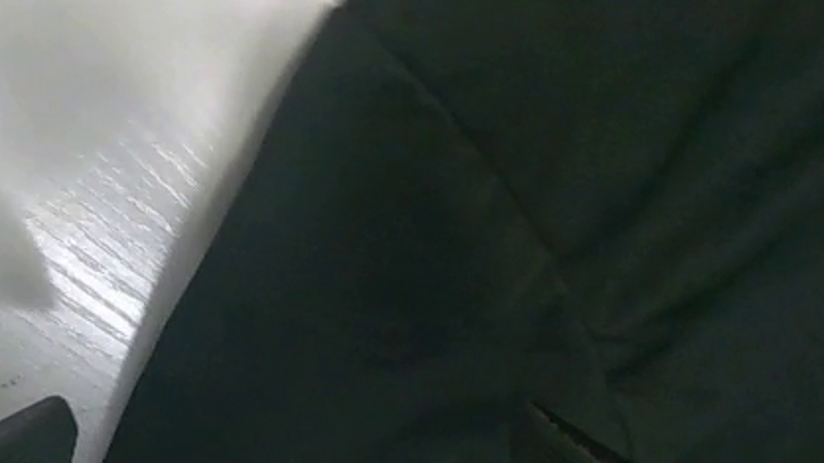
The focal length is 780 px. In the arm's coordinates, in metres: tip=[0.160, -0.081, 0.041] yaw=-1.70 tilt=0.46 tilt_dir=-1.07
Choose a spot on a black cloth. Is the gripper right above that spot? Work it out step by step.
Black cloth: at (604, 158)
Where the gripper would land: (234, 314)
Error right in the picture: about 0.089 m
Error up in the picture: about 0.027 m
Picture right, in the arm's axes = (cos(yaw), sin(yaw)) = (cos(-1.70), sin(-1.70)) = (-0.129, -0.992)
Picture up, in the arm's axes = (-sin(yaw), cos(yaw)) = (0.992, -0.129)
Move = error right * picture right + error up * picture up = 0.089 * (-0.129, -0.992) + 0.027 * (0.992, -0.129) = (0.015, -0.092) m
Goal = tip + move = (0.160, -0.081) + (0.015, -0.092) = (0.175, -0.173) m
Length of the move = sqrt(0.015^2 + (-0.092)^2) = 0.093 m
Lined up (within 0.02 m)? 0.093 >= 0.02, so no
